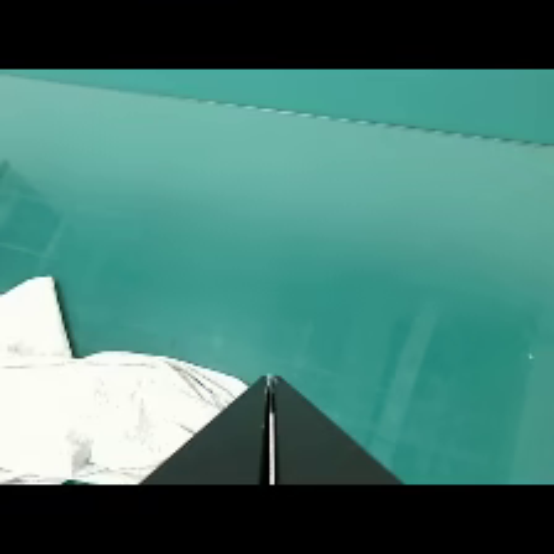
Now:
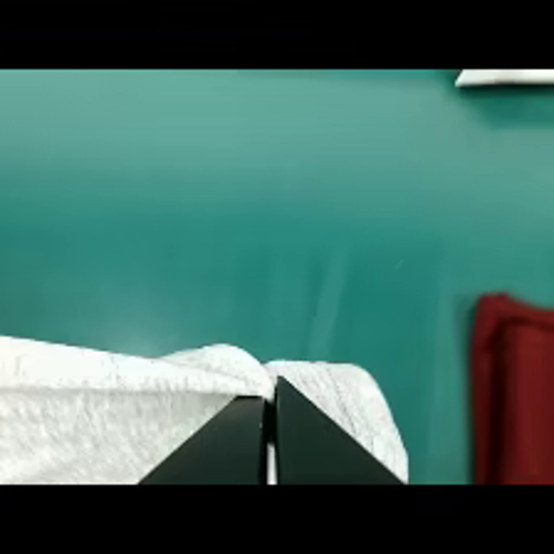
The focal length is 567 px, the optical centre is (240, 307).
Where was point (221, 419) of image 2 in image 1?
on the gripper
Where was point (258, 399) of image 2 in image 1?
on the gripper
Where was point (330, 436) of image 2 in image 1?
on the gripper
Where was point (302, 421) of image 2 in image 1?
on the gripper
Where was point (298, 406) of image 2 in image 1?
on the gripper
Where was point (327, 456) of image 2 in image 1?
on the gripper
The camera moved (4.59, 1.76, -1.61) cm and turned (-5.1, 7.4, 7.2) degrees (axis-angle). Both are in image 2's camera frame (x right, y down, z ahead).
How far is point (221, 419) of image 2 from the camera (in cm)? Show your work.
Same point in image 1: it moves with the camera, so can't triangulate
Depth ≈ 13.4 cm
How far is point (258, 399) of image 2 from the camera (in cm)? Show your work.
Same point in image 1: it moves with the camera, so can't triangulate
Depth ≈ 14.7 cm
